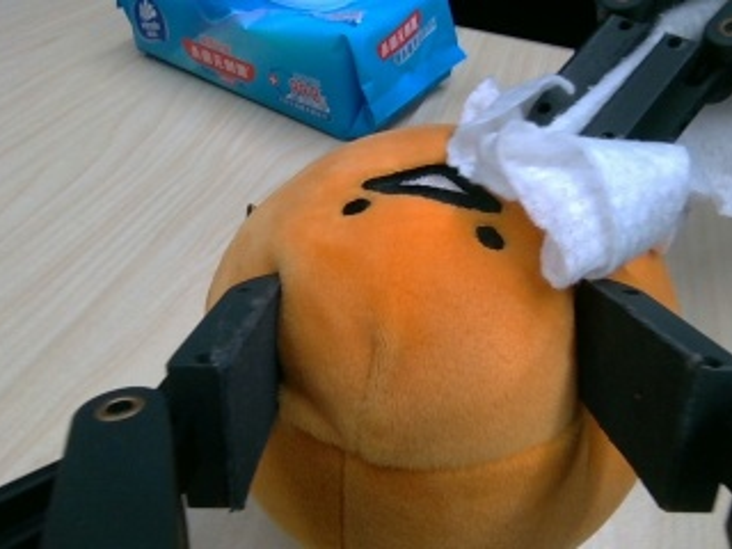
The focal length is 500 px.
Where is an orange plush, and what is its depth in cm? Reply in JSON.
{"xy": [438, 449], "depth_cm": 7.5}
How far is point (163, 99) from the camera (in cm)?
31.8
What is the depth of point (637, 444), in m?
0.074
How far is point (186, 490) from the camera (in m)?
0.068
